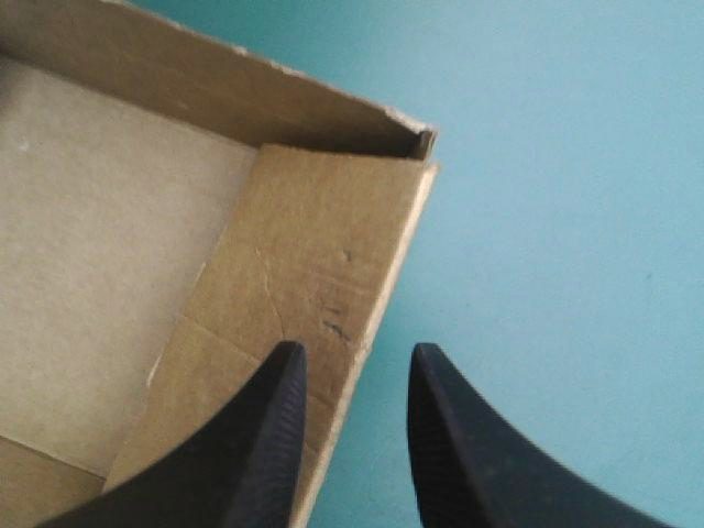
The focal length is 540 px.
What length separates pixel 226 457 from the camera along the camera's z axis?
7.5 centimetres

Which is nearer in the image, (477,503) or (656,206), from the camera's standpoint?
(477,503)

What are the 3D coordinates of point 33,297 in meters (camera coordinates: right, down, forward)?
(-0.154, 0.029, 0.266)

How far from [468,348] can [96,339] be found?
0.181 metres

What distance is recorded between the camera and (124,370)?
262 mm

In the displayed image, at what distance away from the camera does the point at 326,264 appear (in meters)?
0.180

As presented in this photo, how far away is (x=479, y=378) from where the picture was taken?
10.57 inches

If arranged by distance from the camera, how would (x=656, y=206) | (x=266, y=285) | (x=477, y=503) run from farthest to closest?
(x=656, y=206) > (x=266, y=285) > (x=477, y=503)

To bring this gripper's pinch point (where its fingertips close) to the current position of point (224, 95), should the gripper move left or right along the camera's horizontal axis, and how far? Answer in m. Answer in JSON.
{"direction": "left", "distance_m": 0.053}

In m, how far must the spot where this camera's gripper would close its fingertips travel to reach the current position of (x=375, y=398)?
0.153

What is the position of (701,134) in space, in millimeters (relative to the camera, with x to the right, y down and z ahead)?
(179, -53, 280)

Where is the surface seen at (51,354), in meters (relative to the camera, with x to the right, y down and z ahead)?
(-0.144, 0.056, 0.263)

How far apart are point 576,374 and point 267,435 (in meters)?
0.227

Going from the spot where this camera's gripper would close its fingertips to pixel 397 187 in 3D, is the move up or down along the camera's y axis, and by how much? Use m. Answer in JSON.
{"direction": "up", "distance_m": 0.048}

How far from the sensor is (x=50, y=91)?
0.910ft

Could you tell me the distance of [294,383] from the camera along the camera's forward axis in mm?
101

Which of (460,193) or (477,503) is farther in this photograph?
(460,193)

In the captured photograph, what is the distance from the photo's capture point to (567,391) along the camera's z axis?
0.268 meters

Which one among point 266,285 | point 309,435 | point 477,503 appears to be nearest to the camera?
point 477,503

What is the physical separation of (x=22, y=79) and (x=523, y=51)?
0.256 meters

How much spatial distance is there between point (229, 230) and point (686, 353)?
0.231 m

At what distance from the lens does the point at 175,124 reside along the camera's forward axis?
10.91 inches

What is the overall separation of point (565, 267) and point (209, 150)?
18.9 centimetres

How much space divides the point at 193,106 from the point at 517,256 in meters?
0.173

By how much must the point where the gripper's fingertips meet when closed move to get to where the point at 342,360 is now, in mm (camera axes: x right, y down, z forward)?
(-4, 3, 33)

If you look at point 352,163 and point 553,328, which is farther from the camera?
point 553,328

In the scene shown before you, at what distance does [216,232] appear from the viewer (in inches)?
10.66
